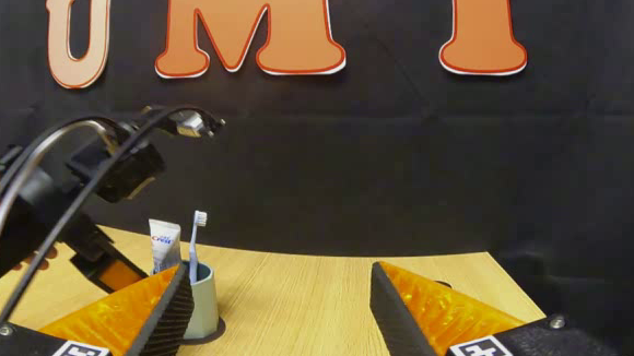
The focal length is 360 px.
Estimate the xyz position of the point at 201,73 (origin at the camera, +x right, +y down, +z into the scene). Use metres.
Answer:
(-0.203, -0.206, 0.569)

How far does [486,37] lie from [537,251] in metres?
0.452

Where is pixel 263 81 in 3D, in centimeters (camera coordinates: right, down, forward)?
(-8.7, -18.1, 55.4)

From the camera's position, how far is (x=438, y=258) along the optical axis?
2.006 ft

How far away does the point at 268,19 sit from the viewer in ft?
1.681

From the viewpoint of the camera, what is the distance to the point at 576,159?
490mm

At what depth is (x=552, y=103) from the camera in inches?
18.33

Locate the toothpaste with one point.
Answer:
(165, 244)

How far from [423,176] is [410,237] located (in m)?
0.134

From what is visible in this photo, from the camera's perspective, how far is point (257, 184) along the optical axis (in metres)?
0.628

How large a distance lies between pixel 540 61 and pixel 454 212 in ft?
1.045

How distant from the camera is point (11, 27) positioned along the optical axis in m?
0.602

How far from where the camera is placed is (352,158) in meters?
0.576

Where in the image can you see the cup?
(203,300)

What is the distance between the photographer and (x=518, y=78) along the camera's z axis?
465 millimetres

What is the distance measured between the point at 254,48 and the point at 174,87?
182 millimetres

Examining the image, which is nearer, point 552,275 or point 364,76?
point 364,76

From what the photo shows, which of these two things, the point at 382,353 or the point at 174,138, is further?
the point at 174,138

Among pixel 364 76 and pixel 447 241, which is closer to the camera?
pixel 364 76
